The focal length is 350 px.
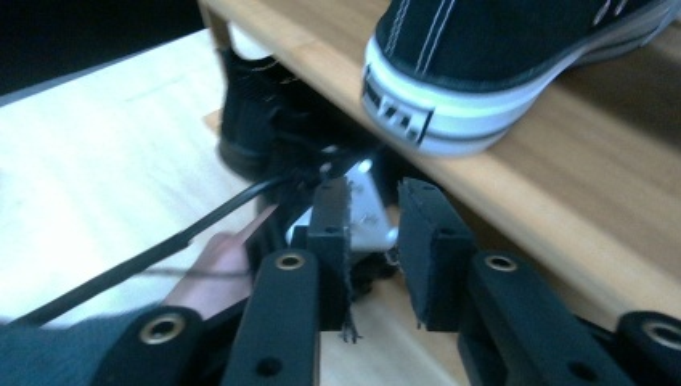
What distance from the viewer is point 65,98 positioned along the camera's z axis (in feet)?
1.392

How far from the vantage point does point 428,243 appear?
3.14 inches

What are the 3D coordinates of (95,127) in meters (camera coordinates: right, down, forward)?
(-0.282, -0.075, 0.400)

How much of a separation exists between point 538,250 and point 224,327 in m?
0.115

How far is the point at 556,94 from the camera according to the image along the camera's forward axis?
0.583ft

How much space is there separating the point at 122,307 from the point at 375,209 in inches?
9.31

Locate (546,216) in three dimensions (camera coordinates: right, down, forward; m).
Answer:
(0.079, 0.009, 0.133)

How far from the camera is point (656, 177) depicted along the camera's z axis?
0.149 meters

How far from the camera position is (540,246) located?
5.02 inches

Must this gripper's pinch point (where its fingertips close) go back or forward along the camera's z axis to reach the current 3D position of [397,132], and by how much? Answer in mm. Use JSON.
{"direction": "forward", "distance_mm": 26}

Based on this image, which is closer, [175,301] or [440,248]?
[440,248]

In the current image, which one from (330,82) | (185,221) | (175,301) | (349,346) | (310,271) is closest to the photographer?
(310,271)

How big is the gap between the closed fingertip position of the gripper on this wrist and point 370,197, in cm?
8.8

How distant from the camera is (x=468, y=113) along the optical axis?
0.405 ft

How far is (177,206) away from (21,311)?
0.143m

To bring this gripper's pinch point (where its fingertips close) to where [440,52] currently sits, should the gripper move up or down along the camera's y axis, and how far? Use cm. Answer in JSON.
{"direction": "up", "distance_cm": 5.2}

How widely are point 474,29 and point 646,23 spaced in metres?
0.140

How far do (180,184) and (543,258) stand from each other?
0.336 meters

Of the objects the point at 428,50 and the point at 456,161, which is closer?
the point at 428,50

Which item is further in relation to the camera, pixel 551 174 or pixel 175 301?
pixel 175 301

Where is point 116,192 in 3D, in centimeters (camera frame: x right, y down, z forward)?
(-22.7, 0.0, 35.2)

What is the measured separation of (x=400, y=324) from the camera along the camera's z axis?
0.288 meters

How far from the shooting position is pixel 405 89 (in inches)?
4.83

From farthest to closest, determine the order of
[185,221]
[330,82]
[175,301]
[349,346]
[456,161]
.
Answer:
[185,221], [349,346], [175,301], [330,82], [456,161]

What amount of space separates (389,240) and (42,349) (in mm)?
197

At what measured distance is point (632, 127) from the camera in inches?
6.55

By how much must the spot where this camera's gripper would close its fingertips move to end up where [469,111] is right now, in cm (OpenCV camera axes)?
(3.7, -3.5, 1.0)
